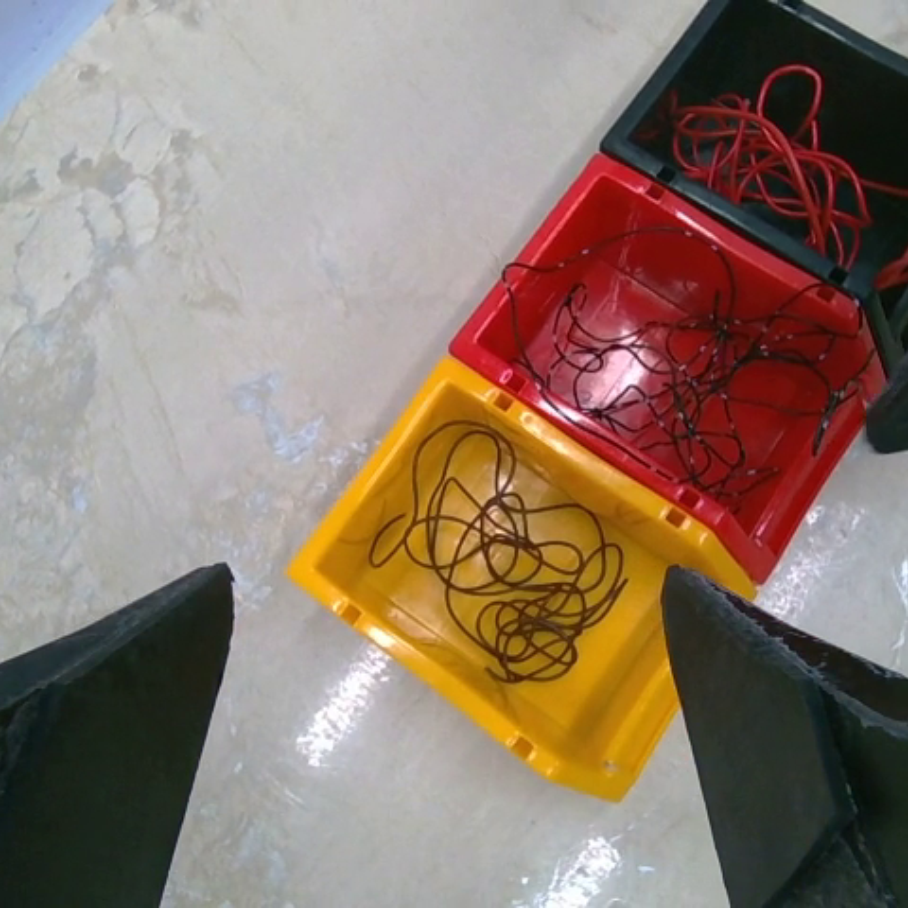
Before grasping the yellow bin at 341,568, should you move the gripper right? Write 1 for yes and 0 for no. 0
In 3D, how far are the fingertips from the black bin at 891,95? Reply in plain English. About 13.9 in.
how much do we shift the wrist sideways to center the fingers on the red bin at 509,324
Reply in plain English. It comes to 0.8 in to the right.
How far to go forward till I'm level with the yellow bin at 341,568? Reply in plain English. About 4.2 in along the axis.
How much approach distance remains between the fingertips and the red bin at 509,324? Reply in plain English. About 8.0 in, forward only.
